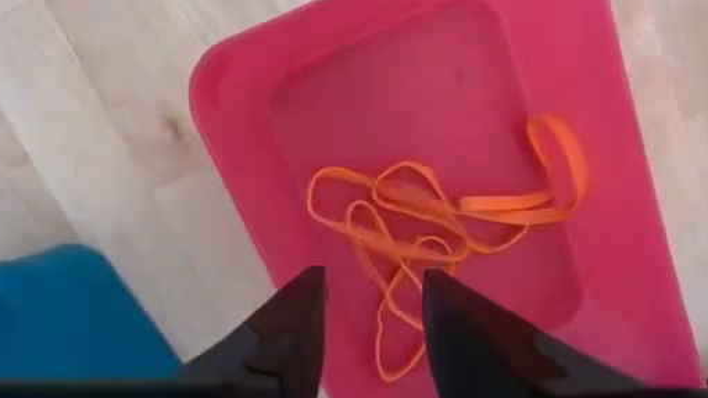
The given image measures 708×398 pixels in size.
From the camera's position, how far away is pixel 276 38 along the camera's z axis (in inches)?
6.06

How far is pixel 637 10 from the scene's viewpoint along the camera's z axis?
0.195 metres

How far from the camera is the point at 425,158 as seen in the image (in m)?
0.207

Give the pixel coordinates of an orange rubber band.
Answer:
(444, 226)

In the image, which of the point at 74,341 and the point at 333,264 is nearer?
the point at 74,341

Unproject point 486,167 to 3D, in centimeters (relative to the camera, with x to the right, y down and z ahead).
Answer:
(6.0, -1.4, 20.8)

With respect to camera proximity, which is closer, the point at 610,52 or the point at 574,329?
the point at 610,52

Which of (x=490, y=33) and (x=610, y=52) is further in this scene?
(x=490, y=33)

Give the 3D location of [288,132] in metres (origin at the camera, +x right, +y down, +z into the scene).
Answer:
(-0.030, -0.030, 0.205)

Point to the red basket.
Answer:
[238,110]

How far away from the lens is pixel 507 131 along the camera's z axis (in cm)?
20.5

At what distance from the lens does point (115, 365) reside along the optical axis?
19.0 centimetres

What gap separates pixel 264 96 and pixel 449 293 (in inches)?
5.55

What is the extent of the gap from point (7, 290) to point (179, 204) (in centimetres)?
7.7

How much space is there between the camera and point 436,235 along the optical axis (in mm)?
213

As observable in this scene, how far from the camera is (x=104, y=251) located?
0.221 meters

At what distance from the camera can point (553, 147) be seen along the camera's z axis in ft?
0.633

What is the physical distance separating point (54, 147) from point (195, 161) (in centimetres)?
6.9

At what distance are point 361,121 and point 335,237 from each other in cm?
5.6
